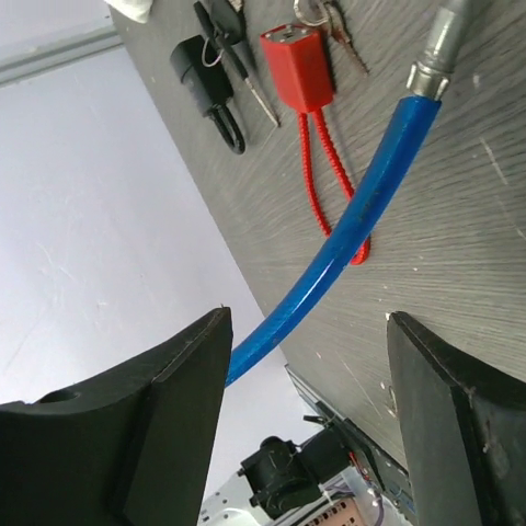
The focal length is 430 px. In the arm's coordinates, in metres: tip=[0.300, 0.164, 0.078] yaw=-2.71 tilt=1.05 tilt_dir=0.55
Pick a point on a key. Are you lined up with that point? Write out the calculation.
Key: at (339, 33)
Where the gripper would land if lowered vertically: (459, 240)
Error right in the image: about -0.082 m
Error up in the image: about 0.046 m
Image right, in the arm's axes = (cos(yaw), sin(yaw)) = (cos(-2.71), sin(-2.71)) = (-0.908, -0.418)
Image up, in the arm's axes = (-sin(yaw), cos(yaw)) = (0.418, -0.908)
Move = error right * image right + error up * image up = -0.082 * (-0.908, -0.418) + 0.046 * (0.418, -0.908) = (0.094, -0.007) m
Target = tip + move = (0.300, 0.164) + (0.094, -0.007) = (0.394, 0.157) m
Distance to move = sqrt(0.094^2 + (-0.007)^2) = 0.094 m
Lined up (within 0.02 m)? 0.094 >= 0.02, so no
